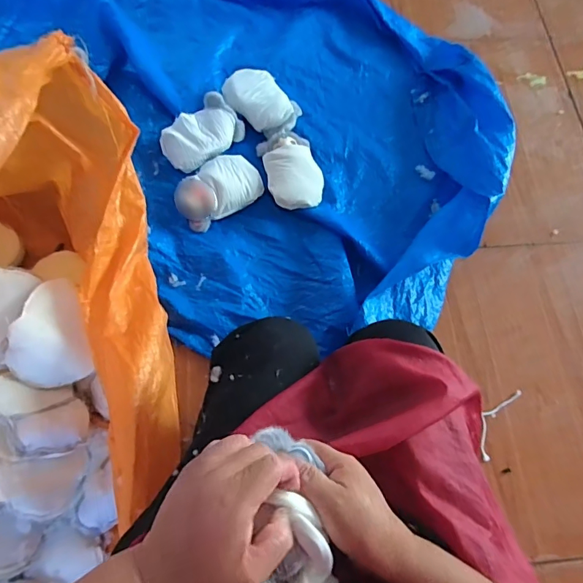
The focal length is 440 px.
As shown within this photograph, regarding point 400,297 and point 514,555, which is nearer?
point 514,555

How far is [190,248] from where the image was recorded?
0.920m

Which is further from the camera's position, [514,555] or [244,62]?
[244,62]

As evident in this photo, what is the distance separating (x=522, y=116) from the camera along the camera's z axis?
42.61 inches

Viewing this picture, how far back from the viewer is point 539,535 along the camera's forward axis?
2.543 feet

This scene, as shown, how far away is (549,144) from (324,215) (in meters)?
0.589

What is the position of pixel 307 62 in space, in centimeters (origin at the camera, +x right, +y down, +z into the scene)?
(4.0, -56.7, 109.2)

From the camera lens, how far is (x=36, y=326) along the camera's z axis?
2.332ft

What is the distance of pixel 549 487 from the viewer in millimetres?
800

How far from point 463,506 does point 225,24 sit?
3.847 ft

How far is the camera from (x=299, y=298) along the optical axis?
0.893 m

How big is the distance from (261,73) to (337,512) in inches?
37.69

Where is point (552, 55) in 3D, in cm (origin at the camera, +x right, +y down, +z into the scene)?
(67.2, -60.8, 113.7)

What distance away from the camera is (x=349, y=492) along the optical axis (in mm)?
351

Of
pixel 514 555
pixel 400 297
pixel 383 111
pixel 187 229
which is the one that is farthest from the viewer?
pixel 383 111

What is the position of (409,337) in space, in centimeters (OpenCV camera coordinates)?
(14.5, 5.7, 54.2)

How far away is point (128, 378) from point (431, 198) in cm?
72.1

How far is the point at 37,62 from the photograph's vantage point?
0.592 m

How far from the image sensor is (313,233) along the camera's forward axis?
93.7cm

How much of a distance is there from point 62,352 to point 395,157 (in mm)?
788

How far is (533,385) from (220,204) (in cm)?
72.3

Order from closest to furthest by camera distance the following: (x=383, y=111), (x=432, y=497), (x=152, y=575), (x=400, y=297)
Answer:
(x=152, y=575), (x=432, y=497), (x=400, y=297), (x=383, y=111)

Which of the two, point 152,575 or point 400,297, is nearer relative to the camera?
point 152,575
